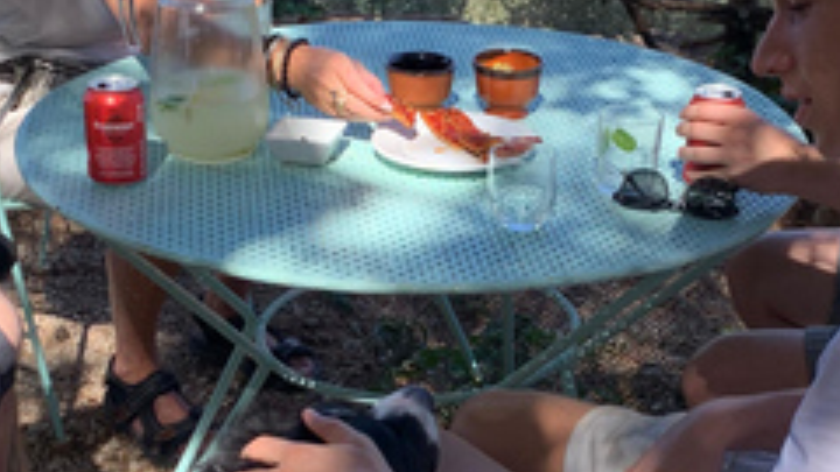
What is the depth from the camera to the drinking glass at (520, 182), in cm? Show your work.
Edges: (533, 145), (532, 231)
Physical size parallel to the image plane ≈ 14.4 cm
Size in the image = √((533 − 532)² + (231 − 145)²) = 86 px
Focal length ≈ 1340 px
Distance = focal length × physical size ÷ size in the image = 1340 × 14.4 ÷ 86 = 224.4 cm
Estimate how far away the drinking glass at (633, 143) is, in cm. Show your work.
Edges: (611, 106), (611, 194)
Physical size parallel to the image plane ≈ 16.0 cm
Size in the image = 194 − 106 = 88 px
Distance = focal length × physical size ÷ size in the image = 1340 × 16.0 ÷ 88 = 243.6 cm
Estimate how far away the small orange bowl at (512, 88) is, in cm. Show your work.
Edges: (507, 48), (507, 119)
Physical size parallel to the image plane ≈ 13.7 cm
Size in the image = 119 − 48 = 71 px
Distance = focal length × physical size ÷ size in the image = 1340 × 13.7 ÷ 71 = 258.6 cm
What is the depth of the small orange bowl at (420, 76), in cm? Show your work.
Edges: (386, 79), (453, 79)
Physical size parallel to the image plane ≈ 12.6 cm
Size in the image = 453 − 386 = 67 px
Distance = focal length × physical size ÷ size in the image = 1340 × 12.6 ÷ 67 = 252.0 cm
